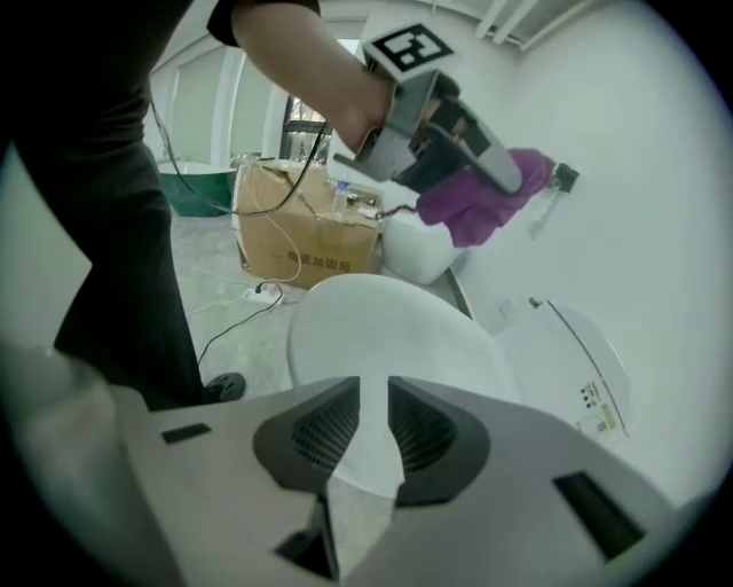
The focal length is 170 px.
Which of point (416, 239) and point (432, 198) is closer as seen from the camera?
point (432, 198)

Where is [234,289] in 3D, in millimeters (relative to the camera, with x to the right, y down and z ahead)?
(-816, -21, 865)

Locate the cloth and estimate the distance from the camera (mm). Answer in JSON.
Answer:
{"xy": [482, 206], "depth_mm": 146}

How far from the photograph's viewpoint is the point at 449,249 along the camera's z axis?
1158 mm

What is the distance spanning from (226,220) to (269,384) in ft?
6.019

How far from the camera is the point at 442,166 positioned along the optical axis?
14.2 cm

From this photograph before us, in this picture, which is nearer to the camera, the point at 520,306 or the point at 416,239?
the point at 520,306

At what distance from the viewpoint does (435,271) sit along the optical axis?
1.324 meters

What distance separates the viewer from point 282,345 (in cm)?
72.0

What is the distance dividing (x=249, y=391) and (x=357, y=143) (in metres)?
0.814

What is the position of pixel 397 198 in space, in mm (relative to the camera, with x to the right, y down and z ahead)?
(268, -960, 1622)

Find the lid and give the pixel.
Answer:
(377, 326)

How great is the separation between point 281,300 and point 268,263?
0.242 metres

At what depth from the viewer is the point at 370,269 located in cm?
137.6

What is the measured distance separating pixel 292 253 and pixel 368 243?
0.412m

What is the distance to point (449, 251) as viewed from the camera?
1.169 meters

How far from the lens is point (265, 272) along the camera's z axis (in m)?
0.951

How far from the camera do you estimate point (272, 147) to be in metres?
1.454
